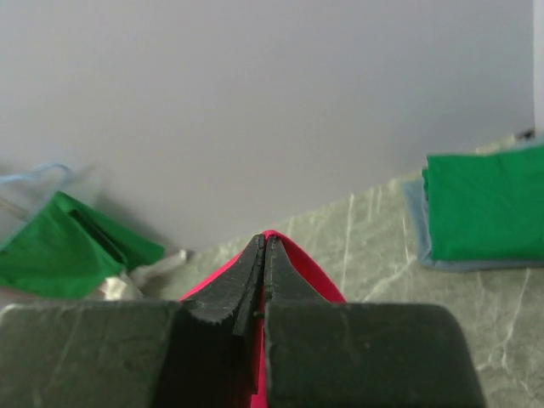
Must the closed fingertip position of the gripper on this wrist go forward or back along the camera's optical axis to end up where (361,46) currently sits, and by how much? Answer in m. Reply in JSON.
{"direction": "forward", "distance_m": 0.368}

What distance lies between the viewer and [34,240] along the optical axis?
0.732 meters

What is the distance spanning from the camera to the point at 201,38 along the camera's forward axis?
50.4cm

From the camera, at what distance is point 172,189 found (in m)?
0.743

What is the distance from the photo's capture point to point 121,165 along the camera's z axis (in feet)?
2.255

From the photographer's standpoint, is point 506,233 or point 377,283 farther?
point 377,283

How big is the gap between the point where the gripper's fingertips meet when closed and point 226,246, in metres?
0.727

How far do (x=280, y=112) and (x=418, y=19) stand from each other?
25.8 centimetres

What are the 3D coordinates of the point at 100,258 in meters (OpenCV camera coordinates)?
(-0.427, 0.135, 0.793)

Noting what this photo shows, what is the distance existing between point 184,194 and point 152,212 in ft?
0.363

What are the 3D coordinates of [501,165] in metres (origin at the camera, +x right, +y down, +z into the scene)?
(0.361, -0.061, 0.537)

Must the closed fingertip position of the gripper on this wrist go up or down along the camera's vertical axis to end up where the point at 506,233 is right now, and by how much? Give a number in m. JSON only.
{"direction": "down", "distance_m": 0.026}

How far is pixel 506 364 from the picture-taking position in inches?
17.13

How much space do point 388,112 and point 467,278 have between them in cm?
31.1

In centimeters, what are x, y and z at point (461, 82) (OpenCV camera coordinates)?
(30.9, -20.5, 56.1)

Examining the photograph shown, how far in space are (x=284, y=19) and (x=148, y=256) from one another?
63.3cm

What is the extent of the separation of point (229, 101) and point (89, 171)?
350 mm

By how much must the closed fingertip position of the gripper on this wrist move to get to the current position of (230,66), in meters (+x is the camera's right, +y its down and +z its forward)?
(-0.073, -0.239, 0.390)

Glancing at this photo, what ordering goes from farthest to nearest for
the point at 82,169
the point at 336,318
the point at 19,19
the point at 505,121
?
the point at 82,169, the point at 505,121, the point at 19,19, the point at 336,318

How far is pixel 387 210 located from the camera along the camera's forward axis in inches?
26.57

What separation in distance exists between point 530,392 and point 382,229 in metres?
0.325

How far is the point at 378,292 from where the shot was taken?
0.582m

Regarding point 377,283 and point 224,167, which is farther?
point 224,167

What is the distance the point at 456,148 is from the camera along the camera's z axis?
66.5cm

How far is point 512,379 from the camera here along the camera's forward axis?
424mm

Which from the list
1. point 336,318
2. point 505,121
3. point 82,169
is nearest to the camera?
point 336,318

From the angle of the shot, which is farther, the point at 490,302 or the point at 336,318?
the point at 490,302
